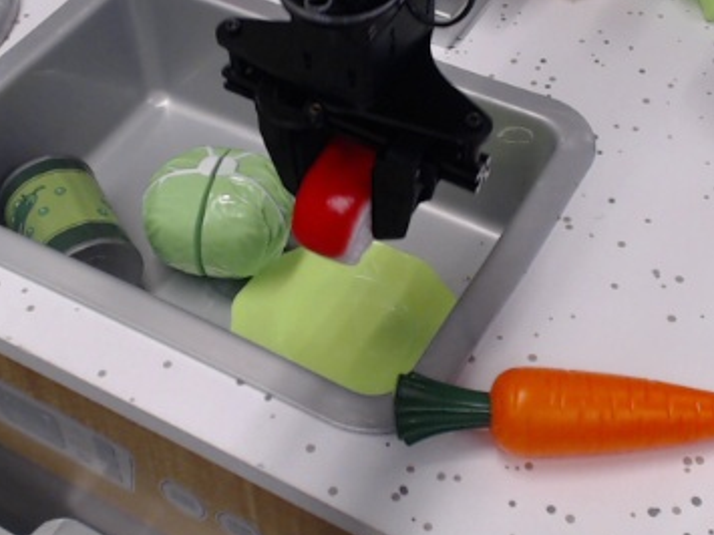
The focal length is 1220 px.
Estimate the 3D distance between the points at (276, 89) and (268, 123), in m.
0.012
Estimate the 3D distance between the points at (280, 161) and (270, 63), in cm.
4.3
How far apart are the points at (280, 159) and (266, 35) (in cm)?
4.6
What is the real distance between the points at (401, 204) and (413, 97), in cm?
4.1
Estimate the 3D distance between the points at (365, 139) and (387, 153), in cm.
1.4
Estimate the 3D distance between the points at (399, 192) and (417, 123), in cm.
3.2
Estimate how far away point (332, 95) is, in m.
0.397
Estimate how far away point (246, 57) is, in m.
0.411
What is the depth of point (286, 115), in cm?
41.8
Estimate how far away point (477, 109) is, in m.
0.394
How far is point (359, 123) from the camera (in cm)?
41.5
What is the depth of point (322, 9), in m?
0.360
